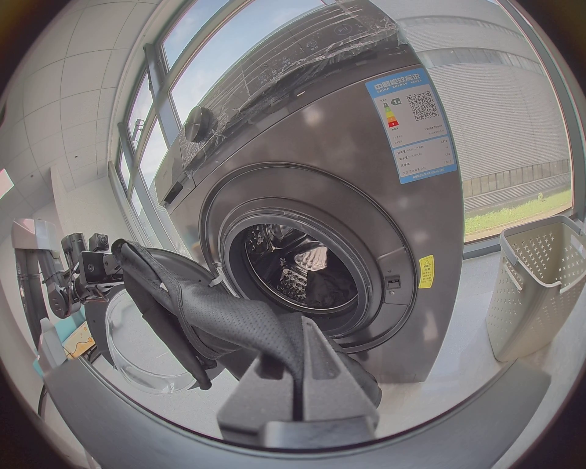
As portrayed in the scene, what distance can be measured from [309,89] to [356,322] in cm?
35.8

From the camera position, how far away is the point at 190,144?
22.2 cm

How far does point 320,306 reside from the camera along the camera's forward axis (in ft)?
1.30

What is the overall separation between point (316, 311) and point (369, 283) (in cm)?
23.2

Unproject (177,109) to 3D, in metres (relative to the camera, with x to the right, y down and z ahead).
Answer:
(-1.037, -1.119, 0.986)

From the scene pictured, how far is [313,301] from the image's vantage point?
41.5 centimetres

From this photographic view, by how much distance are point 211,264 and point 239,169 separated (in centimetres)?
28.0

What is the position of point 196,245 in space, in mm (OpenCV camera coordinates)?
(-250, 29, 368)

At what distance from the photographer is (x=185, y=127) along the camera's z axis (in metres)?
0.20

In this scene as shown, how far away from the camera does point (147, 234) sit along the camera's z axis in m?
2.45

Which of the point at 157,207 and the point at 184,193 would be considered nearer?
the point at 184,193

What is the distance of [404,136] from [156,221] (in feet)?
9.17

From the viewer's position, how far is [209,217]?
29.6 cm

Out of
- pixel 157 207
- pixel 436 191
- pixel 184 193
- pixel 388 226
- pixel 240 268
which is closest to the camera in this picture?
pixel 436 191

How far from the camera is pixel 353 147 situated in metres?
0.14

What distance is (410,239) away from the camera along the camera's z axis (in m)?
0.16

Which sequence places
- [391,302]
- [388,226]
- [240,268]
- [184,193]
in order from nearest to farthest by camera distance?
1. [388,226]
2. [391,302]
3. [184,193]
4. [240,268]

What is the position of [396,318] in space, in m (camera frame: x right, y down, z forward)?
(0.176, 0.145, 0.222)

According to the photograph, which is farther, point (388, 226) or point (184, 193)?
point (184, 193)

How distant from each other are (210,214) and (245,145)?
160 millimetres

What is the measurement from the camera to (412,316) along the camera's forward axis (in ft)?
0.66

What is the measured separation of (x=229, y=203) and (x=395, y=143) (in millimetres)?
249
